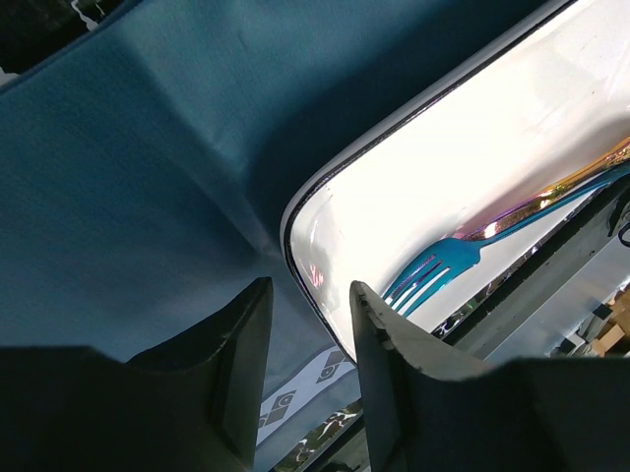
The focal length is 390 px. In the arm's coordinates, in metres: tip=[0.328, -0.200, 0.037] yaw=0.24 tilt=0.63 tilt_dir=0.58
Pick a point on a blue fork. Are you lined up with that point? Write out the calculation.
Blue fork: pixel (449, 256)
Spot straight below the gripper: (282, 257)
Gap right in the image: about 0.095 m
Gap up in the image: about -0.032 m
Image right, in the arm's axes = (cos(yaw), sin(yaw)) = (cos(0.24), sin(0.24)) = (0.971, 0.238)
Image up, in the arm's axes = (-sin(yaw), cos(yaw)) = (-0.238, 0.971)
Move = gap right * image right + gap up * image up = 0.095 * (0.971, 0.238) + (-0.032) * (-0.238, 0.971) = (0.100, -0.008) m
Goal = tip + move = (0.328, -0.200) + (0.100, -0.008) = (0.428, -0.208) m
Distance to move = sqrt(0.100^2 + (-0.008)^2) = 0.100 m
Lined up (within 0.02 m)? 0.100 >= 0.02, so no
